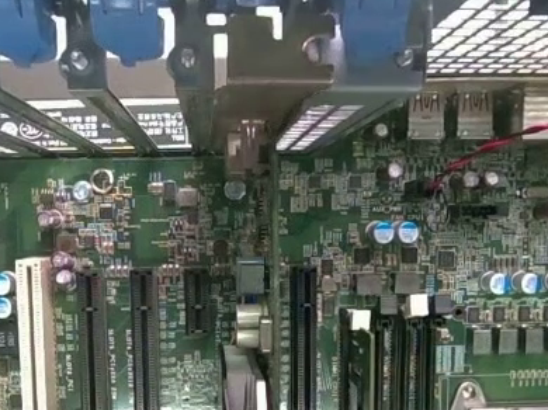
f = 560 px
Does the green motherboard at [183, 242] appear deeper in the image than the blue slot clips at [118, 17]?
Yes
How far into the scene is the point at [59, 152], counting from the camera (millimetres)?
201 mm
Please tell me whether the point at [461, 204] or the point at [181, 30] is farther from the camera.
The point at [461, 204]
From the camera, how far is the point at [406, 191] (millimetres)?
218 mm
